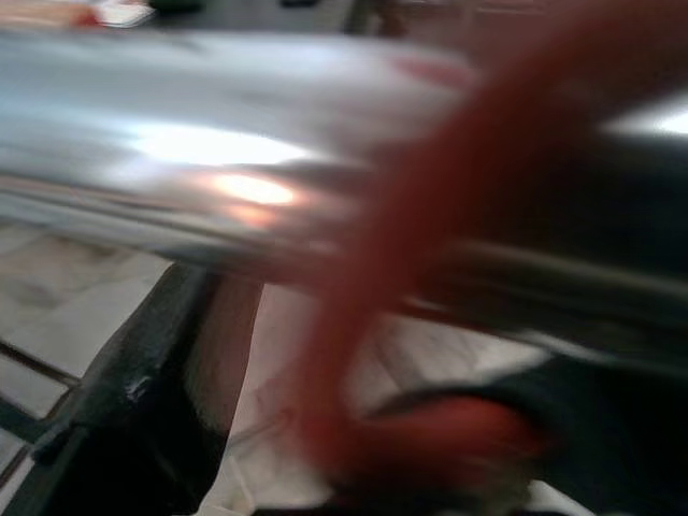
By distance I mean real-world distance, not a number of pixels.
Question: From the point at 178,369, how far is the point at 409,99?
Answer: 5.1 cm

Question: Estimate the distance from the camera to the point at 175,313.
Answer: 6.5 cm

Question: Tell me the distance between the camera and the point at 211,446.
Answer: 7.2 cm

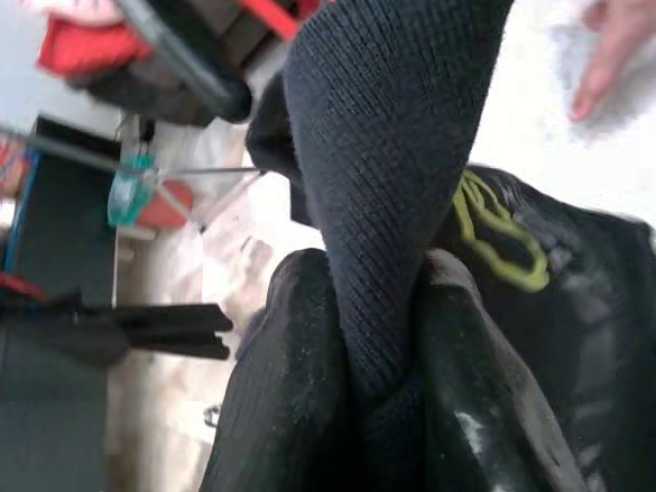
Question: From the garment seen at 380,229, how far is the point at 312,77?
Answer: 2.3 cm

Question: Estimate the distance from the camera to the point at 655,95.
Answer: 72.7 cm

Question: Tell me the distance between the camera and the garment seen at 380,229.
Answer: 5.9 cm

